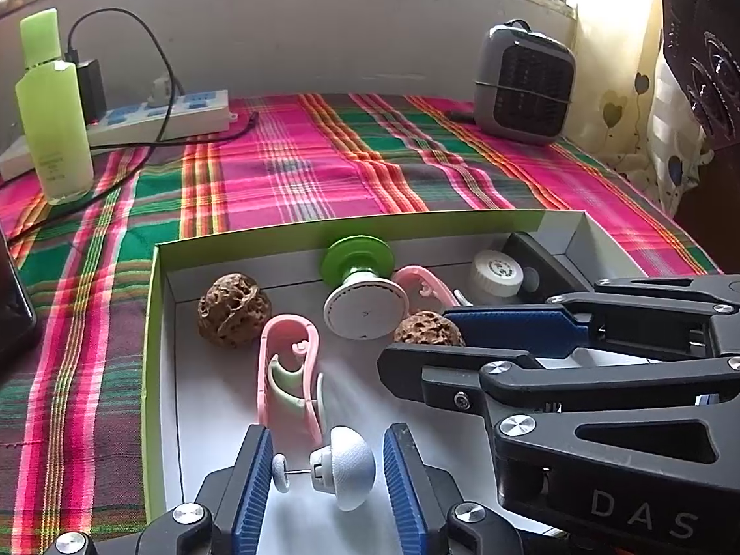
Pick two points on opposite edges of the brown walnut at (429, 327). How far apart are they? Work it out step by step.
True size ≈ 2.2 cm
Endpoints: (398, 326), (458, 329)
Apparent size = sqrt((458 - 398)^2 + (329 - 326)^2) = 60 px
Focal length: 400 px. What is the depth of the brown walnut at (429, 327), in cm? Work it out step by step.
Depth = focal length * true size / apparent size = 400 * 2.2 / 60 = 14.7 cm
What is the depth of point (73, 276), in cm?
19.6
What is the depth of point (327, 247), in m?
0.179
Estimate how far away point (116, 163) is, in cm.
29.7
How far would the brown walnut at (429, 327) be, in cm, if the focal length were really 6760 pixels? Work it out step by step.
Depth = focal length * true size / apparent size = 6760 * 2.2 / 60 = 247.9 cm
